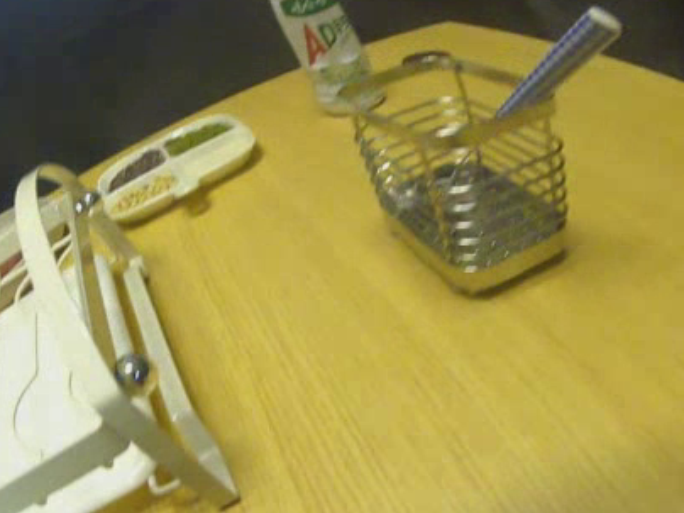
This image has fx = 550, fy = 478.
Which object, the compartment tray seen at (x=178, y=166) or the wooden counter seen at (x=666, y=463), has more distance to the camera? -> I'd go with the compartment tray.
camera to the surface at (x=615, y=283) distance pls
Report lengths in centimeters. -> The surface at (x=615, y=283) sits about 26.0 centimetres away.
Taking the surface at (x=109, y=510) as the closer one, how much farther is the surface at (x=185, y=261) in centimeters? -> By about 17.5 centimetres.
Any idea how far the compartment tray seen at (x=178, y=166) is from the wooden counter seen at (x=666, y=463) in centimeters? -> My estimate is 45.8 centimetres.
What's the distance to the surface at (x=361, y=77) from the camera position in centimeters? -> The depth is 47.3 centimetres.
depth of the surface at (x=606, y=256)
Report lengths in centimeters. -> Close to 27.9 centimetres.
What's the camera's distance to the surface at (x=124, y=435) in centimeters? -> About 15.3 centimetres.
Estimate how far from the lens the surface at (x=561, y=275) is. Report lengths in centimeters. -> The surface at (x=561, y=275) sits about 27.4 centimetres away.
